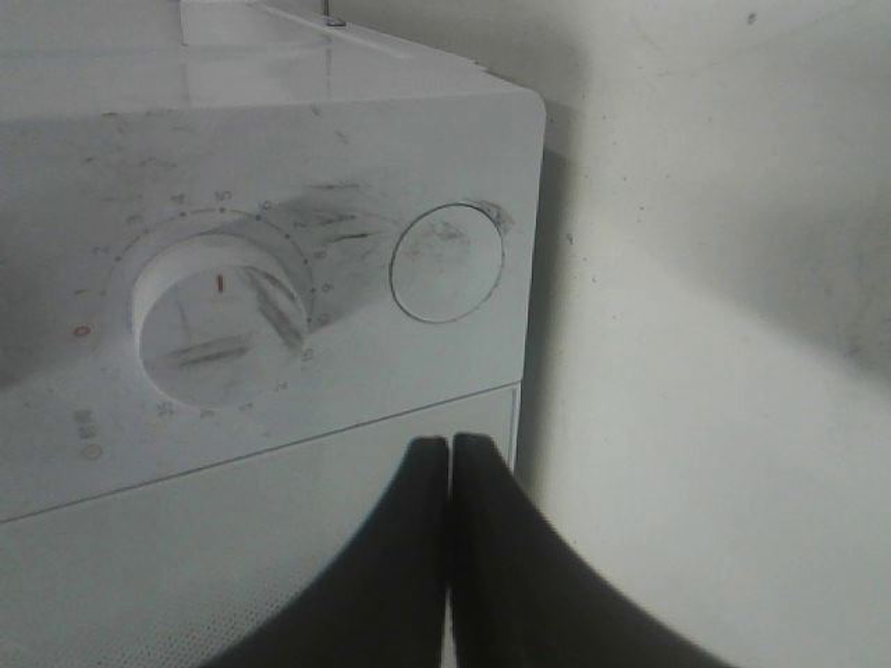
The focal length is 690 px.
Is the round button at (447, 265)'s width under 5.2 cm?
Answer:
yes
